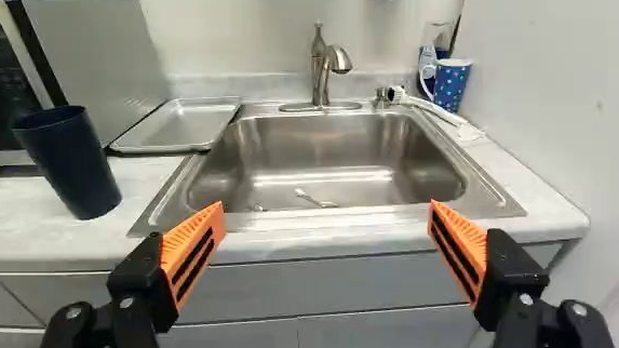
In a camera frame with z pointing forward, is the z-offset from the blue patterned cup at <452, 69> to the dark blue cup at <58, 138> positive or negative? negative
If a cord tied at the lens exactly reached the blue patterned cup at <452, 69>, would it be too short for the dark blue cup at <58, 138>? no
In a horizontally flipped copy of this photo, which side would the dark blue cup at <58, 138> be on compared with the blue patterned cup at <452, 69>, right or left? right
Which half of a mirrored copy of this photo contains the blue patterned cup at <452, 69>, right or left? left
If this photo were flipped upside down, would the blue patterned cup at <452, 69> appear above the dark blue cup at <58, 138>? no
